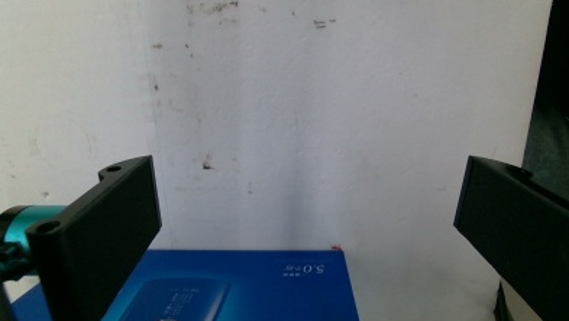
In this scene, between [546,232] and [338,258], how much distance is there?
216mm

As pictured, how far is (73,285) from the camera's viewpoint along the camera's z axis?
6.1cm

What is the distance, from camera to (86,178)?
0.913ft

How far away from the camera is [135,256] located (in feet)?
0.28

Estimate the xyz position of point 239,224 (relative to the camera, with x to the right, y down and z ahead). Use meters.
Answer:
(-0.041, 0.058, 0.284)

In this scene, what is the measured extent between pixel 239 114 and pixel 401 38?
0.14m

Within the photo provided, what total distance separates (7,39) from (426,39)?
0.33 m

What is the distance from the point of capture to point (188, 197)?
0.28 m

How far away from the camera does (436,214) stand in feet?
0.90

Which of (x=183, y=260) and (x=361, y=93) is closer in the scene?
(x=361, y=93)

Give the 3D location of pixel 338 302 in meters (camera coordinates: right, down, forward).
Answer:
(0.038, 0.101, 0.222)

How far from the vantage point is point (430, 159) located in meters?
0.26

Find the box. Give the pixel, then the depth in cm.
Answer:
[262,294], 23.3 cm

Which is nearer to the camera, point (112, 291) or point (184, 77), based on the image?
point (112, 291)

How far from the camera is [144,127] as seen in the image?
0.863 feet

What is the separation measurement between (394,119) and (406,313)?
7.48 inches

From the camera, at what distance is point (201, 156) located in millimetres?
268

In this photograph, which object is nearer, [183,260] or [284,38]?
[284,38]
